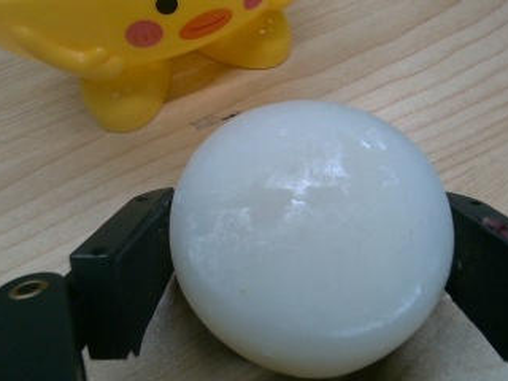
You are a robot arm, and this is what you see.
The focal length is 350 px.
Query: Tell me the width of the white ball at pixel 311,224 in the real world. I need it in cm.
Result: Roughly 6.2cm.
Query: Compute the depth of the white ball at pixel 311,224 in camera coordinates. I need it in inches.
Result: It's roughly 2.8in from the lens.
